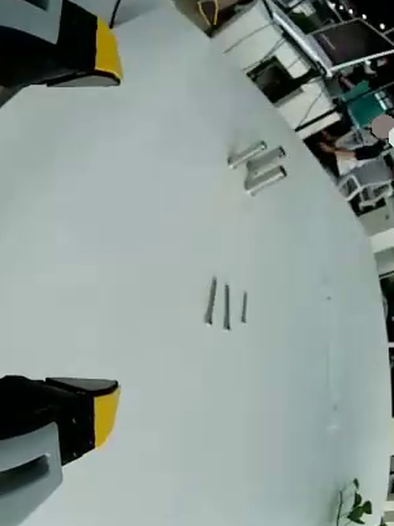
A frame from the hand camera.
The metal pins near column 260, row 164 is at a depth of 41cm.
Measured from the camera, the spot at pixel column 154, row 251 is 25cm away.
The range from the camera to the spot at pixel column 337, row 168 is 211cm.
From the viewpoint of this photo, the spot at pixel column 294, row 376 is 35cm away.
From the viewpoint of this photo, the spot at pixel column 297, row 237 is 48cm away.
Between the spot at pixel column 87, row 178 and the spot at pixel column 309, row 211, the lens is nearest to the spot at pixel column 87, row 178.
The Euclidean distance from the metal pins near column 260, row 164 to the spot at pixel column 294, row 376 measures 33cm.
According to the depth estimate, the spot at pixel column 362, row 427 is 48cm from the camera.
